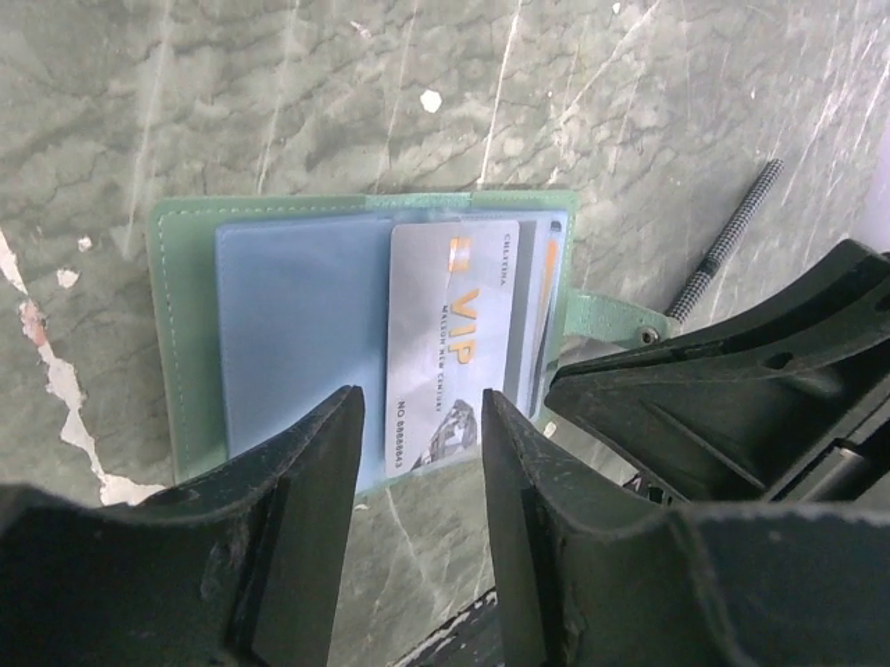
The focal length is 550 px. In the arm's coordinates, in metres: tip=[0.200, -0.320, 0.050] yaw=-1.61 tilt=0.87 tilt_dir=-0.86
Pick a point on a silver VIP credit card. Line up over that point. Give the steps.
Silver VIP credit card: at (452, 341)
Where the gripper would land: (380, 371)
Gap right in the image ≈ 0.028 m
Gap up in the image ≈ 0.004 m
Image right, in the arm's axes = (cos(yaw), sin(yaw)) = (cos(-1.61), sin(-1.61)) = (-0.039, -0.999)
Image up, in the arm's axes = (-sin(yaw), cos(yaw)) = (0.999, -0.039)
Move = gap right · image right + gap up · image up = 0.028 · (-0.039, -0.999) + 0.004 · (0.999, -0.039) = (0.003, -0.028) m
New position = tip + move = (0.200, -0.320) + (0.003, -0.028) = (0.203, -0.348) m
Distance to move = √(0.003² + (-0.028)²) = 0.028 m
Lined up already (within 0.02 m)? 0.028 ≥ 0.02, so no
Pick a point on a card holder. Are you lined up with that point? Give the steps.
Card holder: at (292, 292)
Where the gripper would land: (380, 371)
Gap right in the image ≈ -0.027 m
Gap up in the image ≈ 0.030 m
Image right, in the arm's axes = (cos(yaw), sin(yaw)) = (cos(-1.61), sin(-1.61)) = (-0.039, -0.999)
Image up, in the arm's axes = (-sin(yaw), cos(yaw)) = (0.999, -0.039)
Move = gap right · image right + gap up · image up = -0.027 · (-0.039, -0.999) + 0.030 · (0.999, -0.039) = (0.031, 0.026) m
New position = tip + move = (0.200, -0.320) + (0.031, 0.026) = (0.231, -0.294) m
Distance to move = √(0.031² + 0.026²) = 0.040 m
Lined up (within 0.02 m)? 0.040 ≥ 0.02, so no
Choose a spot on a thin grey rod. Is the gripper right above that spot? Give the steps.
Thin grey rod: at (730, 229)
Where the gripper would land: (380, 371)
Gap right in the image ≈ 0.243 m
Gap up in the image ≈ 0.025 m
Image right, in the arm's axes = (cos(yaw), sin(yaw)) = (cos(-1.61), sin(-1.61)) = (-0.039, -0.999)
Image up, in the arm's axes = (-sin(yaw), cos(yaw)) = (0.999, -0.039)
Move = gap right · image right + gap up · image up = 0.243 · (-0.039, -0.999) + 0.025 · (0.999, -0.039) = (0.015, -0.244) m
New position = tip + move = (0.200, -0.320) + (0.015, -0.244) = (0.215, -0.564) m
Distance to move = √(0.015² + (-0.244)²) = 0.244 m
Lined up (within 0.02 m)? 0.244 ≥ 0.02, so no
